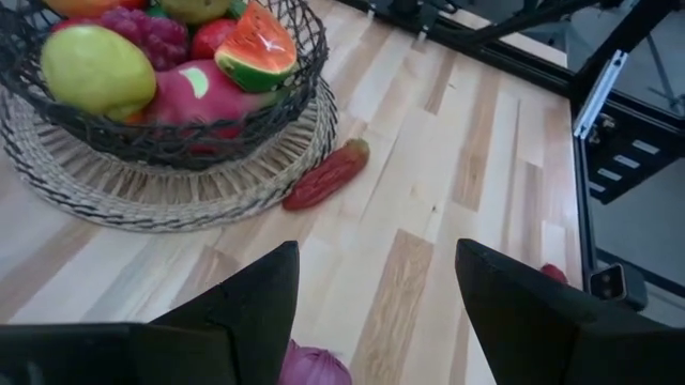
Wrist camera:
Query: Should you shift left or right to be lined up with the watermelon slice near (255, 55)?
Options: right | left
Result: left
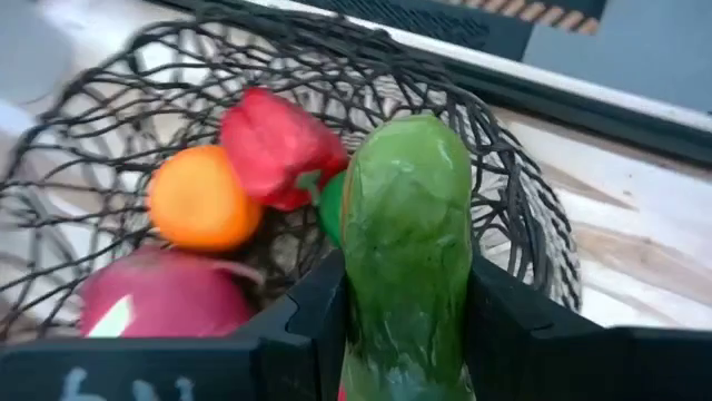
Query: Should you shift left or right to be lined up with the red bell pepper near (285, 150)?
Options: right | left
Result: left
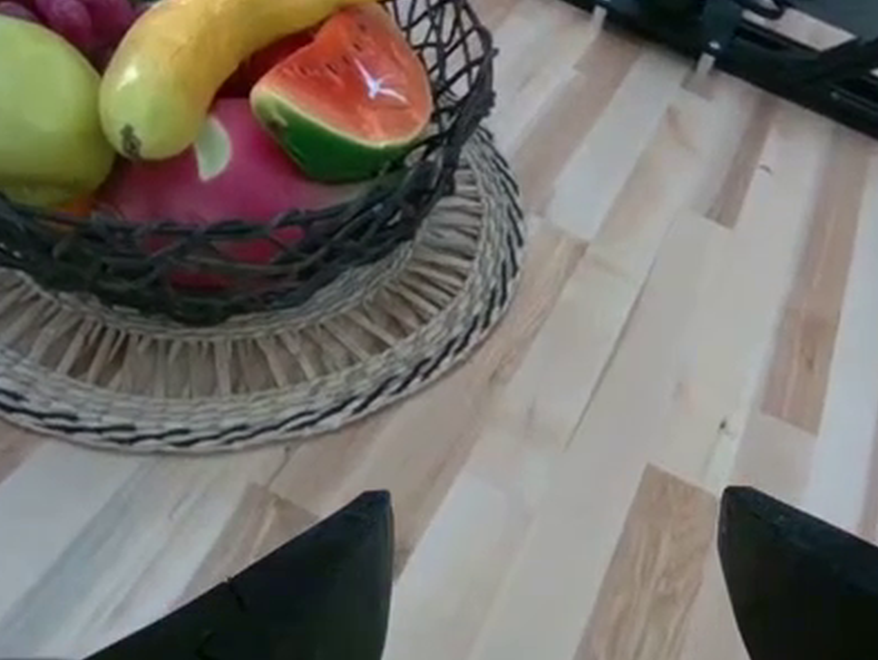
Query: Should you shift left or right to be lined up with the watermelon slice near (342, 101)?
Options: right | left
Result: left
